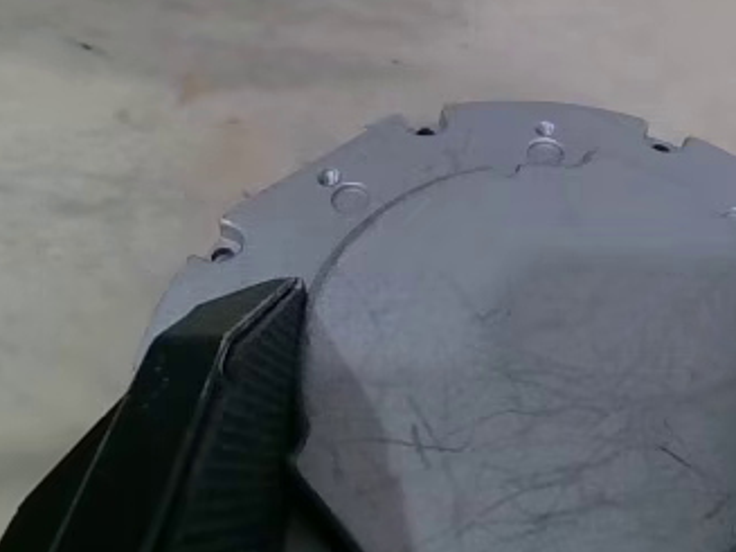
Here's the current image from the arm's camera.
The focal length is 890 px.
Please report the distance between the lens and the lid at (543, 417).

9.4 cm

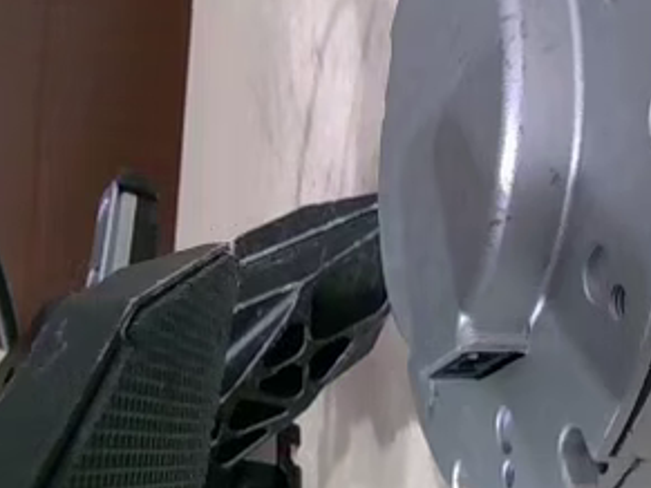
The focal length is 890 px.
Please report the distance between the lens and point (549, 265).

9.0 cm

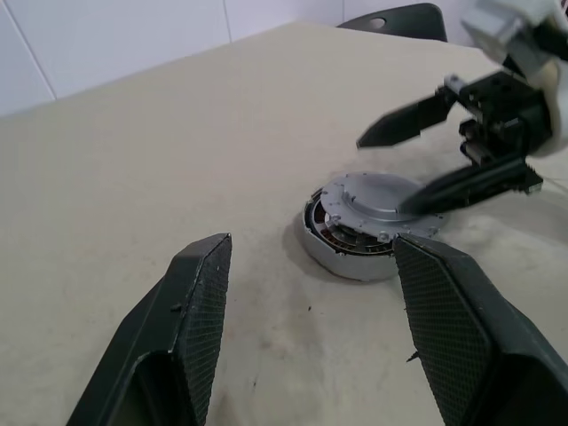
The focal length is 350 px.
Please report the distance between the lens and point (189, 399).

6.4 cm

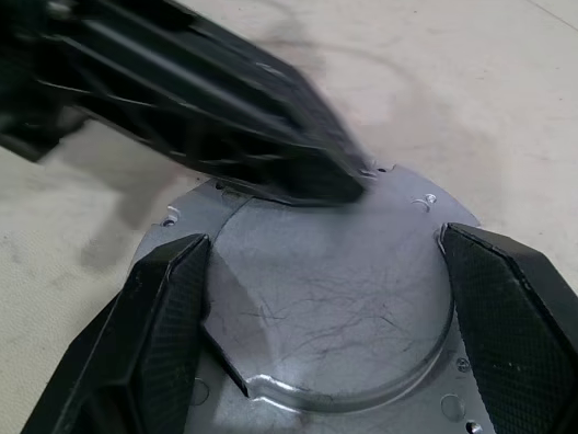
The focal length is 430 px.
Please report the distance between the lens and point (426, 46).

21.4 cm

